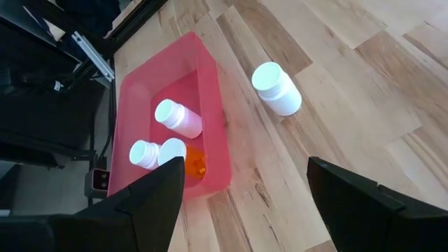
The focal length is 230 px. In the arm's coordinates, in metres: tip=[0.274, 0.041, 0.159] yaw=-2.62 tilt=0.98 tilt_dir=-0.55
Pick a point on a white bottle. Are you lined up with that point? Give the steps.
White bottle: pixel (273, 83)
Spot straight below the gripper: (333, 204)
Gap right in the picture ≈ -0.022 m
Gap up in the picture ≈ 0.116 m
Picture right, in the arm's axes = (cos(yaw), sin(yaw)) = (cos(-2.62), sin(-2.62)) = (-0.867, -0.498)
Picture up, in the arm's axes = (-sin(yaw), cos(yaw)) = (0.498, -0.867)
Move = gap right × picture right + gap up × picture up = -0.022 × (-0.867, -0.498) + 0.116 × (0.498, -0.867) = (0.077, -0.090) m
New position = tip + move = (0.274, 0.041) + (0.077, -0.090) = (0.351, -0.049) m
Distance to move = √(0.077² + (-0.090)²) = 0.118 m
Lined up (within 0.02 m)? 0.118 ≥ 0.02, so no
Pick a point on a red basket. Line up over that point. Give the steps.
Red basket: pixel (176, 76)
Spot straight below the gripper: (333, 204)
Gap right in the picture ≈ -0.236 m
Gap up in the picture ≈ 0.253 m
Picture right, in the arm's axes = (cos(yaw), sin(yaw)) = (cos(-2.62), sin(-2.62)) = (-0.867, -0.498)
Picture up, in the arm's axes = (-sin(yaw), cos(yaw)) = (0.498, -0.867)
Move = gap right × picture right + gap up × picture up = -0.236 × (-0.867, -0.498) + 0.253 × (0.498, -0.867) = (0.331, -0.102) m
New position = tip + move = (0.274, 0.041) + (0.331, -0.102) = (0.605, -0.061) m
Distance to move = √(0.331² + (-0.102)²) = 0.346 m
Lined up already (within 0.02 m)? 0.346 ≥ 0.02, so no
